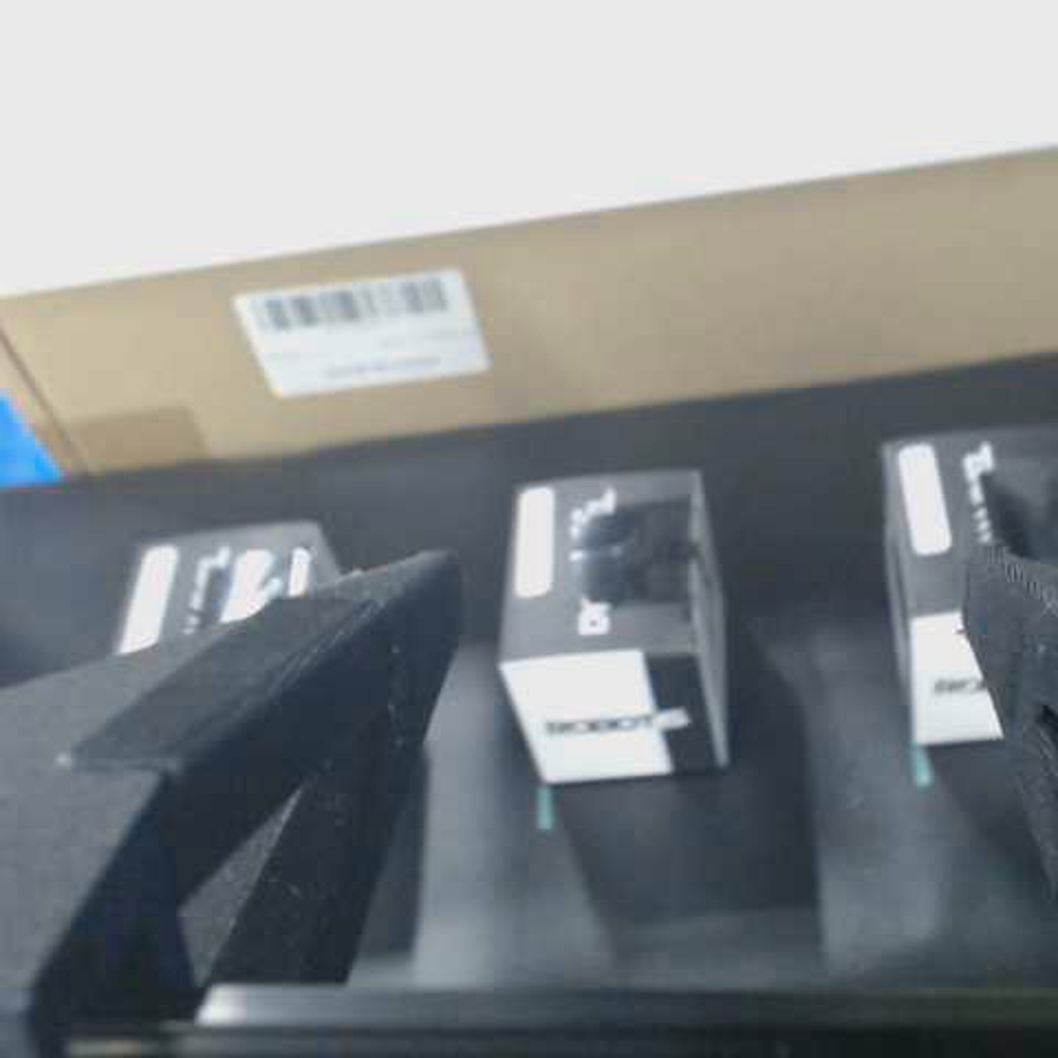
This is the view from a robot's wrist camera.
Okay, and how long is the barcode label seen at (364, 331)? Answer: 2.8 in
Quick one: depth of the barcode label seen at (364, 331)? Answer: 17.3 in
